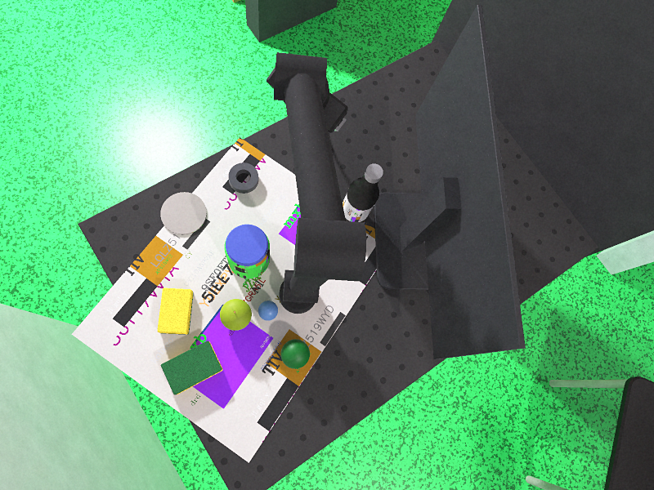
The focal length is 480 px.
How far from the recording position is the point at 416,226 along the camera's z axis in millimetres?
932

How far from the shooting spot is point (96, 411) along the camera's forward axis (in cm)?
129.4

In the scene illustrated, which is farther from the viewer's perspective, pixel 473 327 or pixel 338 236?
pixel 473 327

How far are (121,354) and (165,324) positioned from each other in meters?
0.10

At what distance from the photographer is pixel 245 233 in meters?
0.89

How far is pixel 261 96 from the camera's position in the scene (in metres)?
2.13

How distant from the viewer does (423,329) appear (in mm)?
1005

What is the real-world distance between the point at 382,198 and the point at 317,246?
0.65 meters

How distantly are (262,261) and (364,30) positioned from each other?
1.78m

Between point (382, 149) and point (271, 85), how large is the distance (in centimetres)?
41.5

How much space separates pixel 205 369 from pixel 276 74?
569 millimetres

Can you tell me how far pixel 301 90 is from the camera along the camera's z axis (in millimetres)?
578

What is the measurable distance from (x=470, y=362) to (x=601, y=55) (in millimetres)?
1335

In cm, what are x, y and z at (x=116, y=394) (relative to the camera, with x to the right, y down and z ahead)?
(-67.6, 48.2, 153.5)

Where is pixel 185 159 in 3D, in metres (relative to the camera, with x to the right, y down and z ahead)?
(-0.595, -0.358, 2.004)

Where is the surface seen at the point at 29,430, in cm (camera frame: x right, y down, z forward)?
(-56.7, 35.4, 90.9)

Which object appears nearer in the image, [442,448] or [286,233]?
[286,233]

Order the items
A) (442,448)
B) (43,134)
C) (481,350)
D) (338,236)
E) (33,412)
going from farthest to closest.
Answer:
(43,134) > (442,448) > (33,412) > (481,350) > (338,236)

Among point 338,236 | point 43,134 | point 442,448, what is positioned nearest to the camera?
point 338,236

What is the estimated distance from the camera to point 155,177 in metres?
1.97

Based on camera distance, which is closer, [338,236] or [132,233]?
[338,236]

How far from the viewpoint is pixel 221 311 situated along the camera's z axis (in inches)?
36.21

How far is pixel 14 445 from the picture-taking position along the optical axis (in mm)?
835
